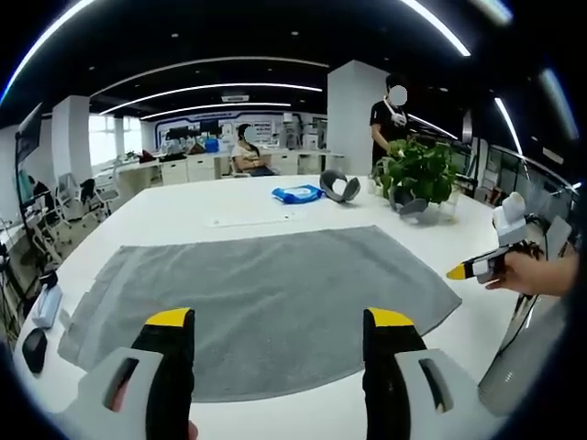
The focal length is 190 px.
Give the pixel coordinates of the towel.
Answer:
[266, 298]

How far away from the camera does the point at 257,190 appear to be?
2.708 feet

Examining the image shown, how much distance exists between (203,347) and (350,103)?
11.997 ft

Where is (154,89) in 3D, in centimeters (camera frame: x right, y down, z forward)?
(-347.2, -352.1, 331.1)

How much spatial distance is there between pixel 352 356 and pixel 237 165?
222.5cm

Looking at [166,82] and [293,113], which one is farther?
[293,113]

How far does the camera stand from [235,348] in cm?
19.5

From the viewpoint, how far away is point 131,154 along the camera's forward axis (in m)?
4.145

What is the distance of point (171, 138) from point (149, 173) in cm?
244.3

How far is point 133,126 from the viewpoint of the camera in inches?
162.78

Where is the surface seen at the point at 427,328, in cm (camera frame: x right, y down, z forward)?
(21.3, 15.9, 20.0)

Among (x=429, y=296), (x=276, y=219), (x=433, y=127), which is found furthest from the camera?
(x=433, y=127)

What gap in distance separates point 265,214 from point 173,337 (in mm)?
524

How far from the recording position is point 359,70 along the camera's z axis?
2435 mm

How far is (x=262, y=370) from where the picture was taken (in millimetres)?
170

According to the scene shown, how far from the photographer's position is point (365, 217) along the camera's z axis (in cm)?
58.4

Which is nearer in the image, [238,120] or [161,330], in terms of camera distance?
[161,330]

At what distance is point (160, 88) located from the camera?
3.369 m
